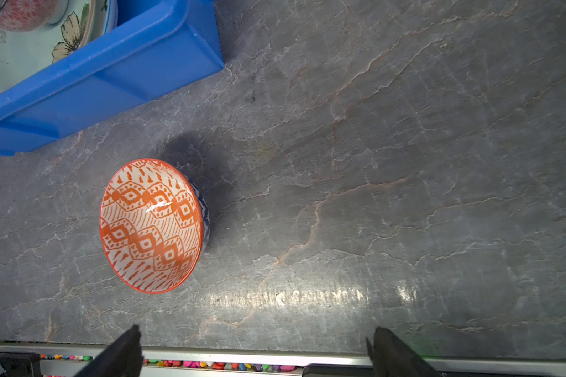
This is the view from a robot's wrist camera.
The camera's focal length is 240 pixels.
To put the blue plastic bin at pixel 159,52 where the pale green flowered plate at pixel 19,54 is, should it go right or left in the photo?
left

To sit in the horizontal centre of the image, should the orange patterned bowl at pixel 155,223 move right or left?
right

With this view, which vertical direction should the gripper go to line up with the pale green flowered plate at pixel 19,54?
up

